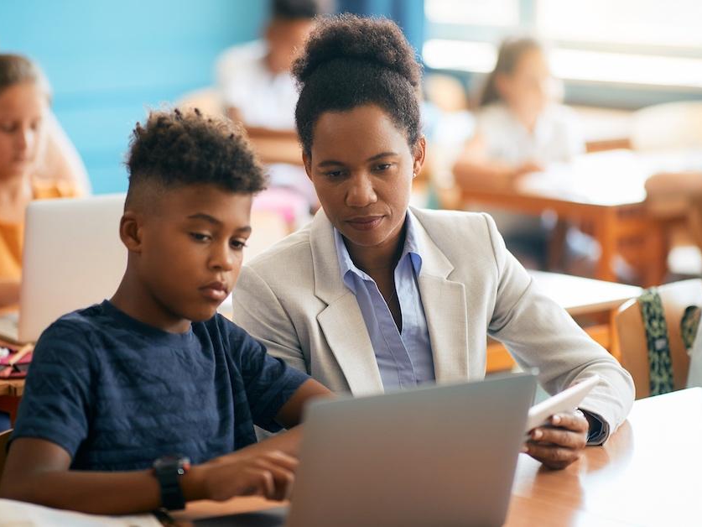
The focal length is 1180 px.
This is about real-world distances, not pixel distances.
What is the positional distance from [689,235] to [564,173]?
0.61 meters

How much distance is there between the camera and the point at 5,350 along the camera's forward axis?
221 cm

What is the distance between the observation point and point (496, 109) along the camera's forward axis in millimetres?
5142

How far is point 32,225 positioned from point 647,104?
4.30m

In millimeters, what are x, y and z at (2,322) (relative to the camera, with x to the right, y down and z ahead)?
(-737, 125, 2476)

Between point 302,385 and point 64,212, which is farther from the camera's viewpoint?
point 64,212

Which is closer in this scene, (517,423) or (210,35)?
(517,423)

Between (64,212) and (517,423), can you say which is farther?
(64,212)

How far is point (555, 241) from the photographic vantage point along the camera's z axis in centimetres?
541

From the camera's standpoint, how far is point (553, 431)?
5.03ft

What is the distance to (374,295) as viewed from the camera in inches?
70.7

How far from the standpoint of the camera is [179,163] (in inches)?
54.1

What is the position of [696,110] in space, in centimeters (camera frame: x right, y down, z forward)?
(151, -67, 522)

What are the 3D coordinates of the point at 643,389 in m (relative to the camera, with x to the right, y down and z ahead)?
(0.56, 0.24, 2.29)

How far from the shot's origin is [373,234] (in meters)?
1.71

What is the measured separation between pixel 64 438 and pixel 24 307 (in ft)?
3.48

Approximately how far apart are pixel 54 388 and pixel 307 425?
36 cm

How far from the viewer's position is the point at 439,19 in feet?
23.9

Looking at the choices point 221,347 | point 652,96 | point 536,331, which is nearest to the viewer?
point 221,347

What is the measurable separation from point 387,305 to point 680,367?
0.78 metres

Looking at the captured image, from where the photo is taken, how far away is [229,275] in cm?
138

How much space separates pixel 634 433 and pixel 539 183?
9.70 ft

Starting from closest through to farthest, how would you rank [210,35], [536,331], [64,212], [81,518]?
[81,518], [536,331], [64,212], [210,35]
